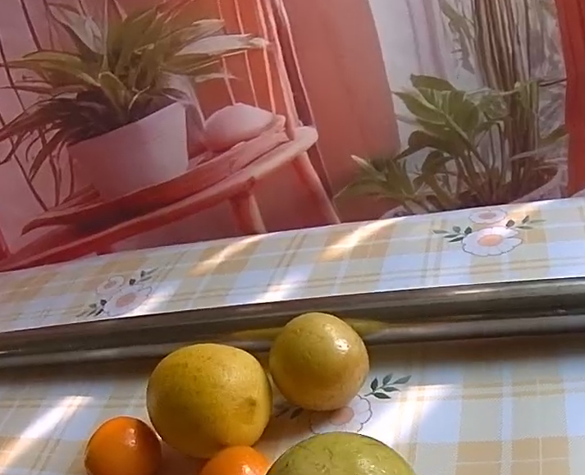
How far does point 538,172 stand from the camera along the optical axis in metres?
0.900

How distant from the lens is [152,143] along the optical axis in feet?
2.336

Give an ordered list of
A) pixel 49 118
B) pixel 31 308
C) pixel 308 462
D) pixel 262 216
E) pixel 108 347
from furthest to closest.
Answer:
pixel 262 216 → pixel 49 118 → pixel 31 308 → pixel 108 347 → pixel 308 462

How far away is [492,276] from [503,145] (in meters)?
0.572

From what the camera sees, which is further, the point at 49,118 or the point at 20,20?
the point at 49,118

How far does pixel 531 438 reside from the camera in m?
0.242

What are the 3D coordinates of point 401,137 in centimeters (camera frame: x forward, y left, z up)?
(83.1, -14.7, 14.0)

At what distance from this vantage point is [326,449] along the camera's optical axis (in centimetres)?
12.6

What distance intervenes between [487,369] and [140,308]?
0.858 ft

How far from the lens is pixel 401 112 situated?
2.673ft

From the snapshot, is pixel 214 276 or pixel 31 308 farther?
pixel 31 308

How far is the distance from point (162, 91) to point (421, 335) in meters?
0.498

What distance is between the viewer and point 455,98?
0.824 metres

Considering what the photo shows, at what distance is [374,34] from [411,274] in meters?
0.476

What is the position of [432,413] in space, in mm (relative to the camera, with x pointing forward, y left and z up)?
(274, -66, -82)

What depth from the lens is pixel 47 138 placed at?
0.670m

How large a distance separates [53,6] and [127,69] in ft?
0.384

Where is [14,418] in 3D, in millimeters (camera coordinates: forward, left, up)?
(373, 191, -114)

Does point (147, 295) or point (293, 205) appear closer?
point (147, 295)

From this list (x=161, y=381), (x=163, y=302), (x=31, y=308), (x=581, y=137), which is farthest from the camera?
(x=581, y=137)

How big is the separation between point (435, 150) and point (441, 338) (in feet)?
1.931

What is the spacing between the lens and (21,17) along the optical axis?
0.605m

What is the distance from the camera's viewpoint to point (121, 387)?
14.36 inches
